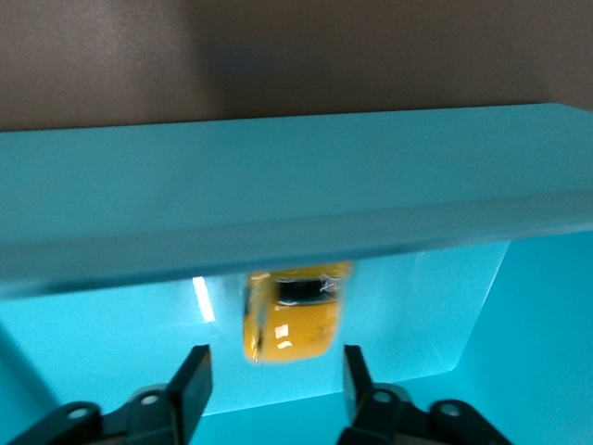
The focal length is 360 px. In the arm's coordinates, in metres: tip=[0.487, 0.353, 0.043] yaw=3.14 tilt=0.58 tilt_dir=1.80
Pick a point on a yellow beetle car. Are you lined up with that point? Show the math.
Yellow beetle car: pixel (288, 314)
Spot straight below the gripper: (273, 337)
Error right in the image ≈ 0.008 m
Error up in the image ≈ 0.014 m
Image right, in the arm's axes = (cos(yaw), sin(yaw)) = (cos(3.14), sin(3.14)) = (-1.000, 0.002)
Image up, in the arm's axes = (-sin(yaw), cos(yaw)) = (-0.002, -1.000)
Move = error right · image right + error up · image up = 0.008 · (-1.000, 0.002) + 0.014 · (-0.002, -1.000) = (-0.008, -0.014) m
New position = tip + move = (0.487, 0.353) + (-0.008, -0.014) = (0.479, 0.339) m
Length of the move = √((-0.008)² + (-0.014)²) = 0.016 m
Lined up (within 0.02 m)? 0.016 < 0.02, so yes
